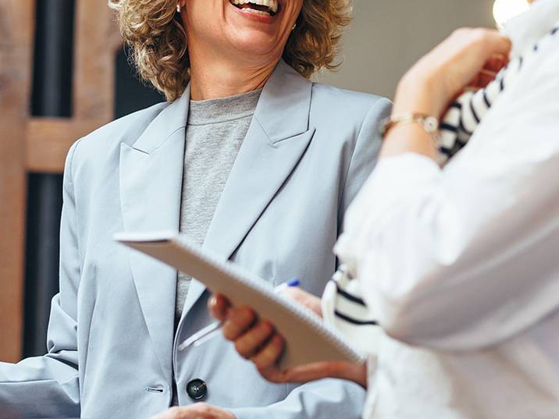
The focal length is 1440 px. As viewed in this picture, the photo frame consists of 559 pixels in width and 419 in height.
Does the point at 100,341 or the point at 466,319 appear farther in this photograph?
the point at 100,341

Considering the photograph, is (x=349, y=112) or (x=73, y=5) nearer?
(x=349, y=112)

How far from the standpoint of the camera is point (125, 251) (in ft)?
6.01

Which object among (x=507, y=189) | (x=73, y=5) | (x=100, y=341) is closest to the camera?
(x=507, y=189)

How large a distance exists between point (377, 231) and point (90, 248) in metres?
0.82

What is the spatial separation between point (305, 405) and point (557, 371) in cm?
58

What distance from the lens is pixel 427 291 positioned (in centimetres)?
109

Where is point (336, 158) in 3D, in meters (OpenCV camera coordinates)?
(0.07, -0.06, 1.79)

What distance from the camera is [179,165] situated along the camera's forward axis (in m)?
1.88

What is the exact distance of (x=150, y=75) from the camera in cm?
212

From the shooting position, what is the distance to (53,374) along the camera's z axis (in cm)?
194

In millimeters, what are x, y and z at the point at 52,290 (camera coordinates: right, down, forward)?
(-580, 207, 3715)

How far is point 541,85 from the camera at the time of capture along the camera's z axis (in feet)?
3.62

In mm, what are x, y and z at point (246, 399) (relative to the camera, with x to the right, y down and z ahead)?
(-40, 227, 1744)

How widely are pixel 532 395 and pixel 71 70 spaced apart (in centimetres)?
272

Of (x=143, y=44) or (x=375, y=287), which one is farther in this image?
(x=143, y=44)

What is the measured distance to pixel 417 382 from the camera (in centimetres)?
119

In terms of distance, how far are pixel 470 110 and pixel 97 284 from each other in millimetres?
751

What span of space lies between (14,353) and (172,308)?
188 centimetres

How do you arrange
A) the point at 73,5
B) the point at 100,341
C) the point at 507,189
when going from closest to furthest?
the point at 507,189 < the point at 100,341 < the point at 73,5

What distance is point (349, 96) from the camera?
6.15 ft

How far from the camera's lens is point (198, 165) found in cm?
191

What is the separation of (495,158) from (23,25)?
264cm
